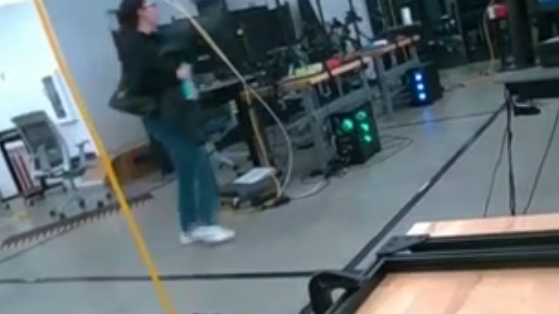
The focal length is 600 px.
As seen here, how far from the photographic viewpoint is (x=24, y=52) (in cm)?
608.7

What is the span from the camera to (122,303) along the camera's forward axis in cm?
350.8

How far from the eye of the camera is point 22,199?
6053 mm

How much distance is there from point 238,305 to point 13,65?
4.131 metres

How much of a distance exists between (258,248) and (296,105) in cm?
193.6

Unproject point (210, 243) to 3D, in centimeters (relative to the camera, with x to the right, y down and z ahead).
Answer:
(-46.6, 60.2, 417.2)

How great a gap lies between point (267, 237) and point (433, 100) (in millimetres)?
2730

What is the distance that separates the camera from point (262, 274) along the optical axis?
3.307m

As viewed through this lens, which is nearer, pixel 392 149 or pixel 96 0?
pixel 392 149

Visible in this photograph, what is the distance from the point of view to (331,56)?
562.8 centimetres

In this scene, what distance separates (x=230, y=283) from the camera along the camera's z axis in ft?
10.934

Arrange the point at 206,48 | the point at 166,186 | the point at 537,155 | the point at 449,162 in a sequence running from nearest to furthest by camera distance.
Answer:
the point at 537,155 < the point at 449,162 < the point at 206,48 < the point at 166,186

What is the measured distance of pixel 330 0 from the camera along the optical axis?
231.68 inches

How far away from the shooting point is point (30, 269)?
15.744 ft

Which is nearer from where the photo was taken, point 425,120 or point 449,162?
point 449,162

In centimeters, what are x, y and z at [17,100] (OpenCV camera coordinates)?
(-246.6, -52.0, 611.4)

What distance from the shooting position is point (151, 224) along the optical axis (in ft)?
16.901

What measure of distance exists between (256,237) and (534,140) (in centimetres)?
193.5

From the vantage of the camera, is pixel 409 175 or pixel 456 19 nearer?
pixel 409 175

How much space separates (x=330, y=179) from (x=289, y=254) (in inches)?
61.29

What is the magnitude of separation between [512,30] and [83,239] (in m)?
4.638

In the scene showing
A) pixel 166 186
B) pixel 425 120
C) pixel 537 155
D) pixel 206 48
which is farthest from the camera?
pixel 166 186

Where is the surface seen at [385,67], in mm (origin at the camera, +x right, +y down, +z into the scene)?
(1050, -880, 5898)
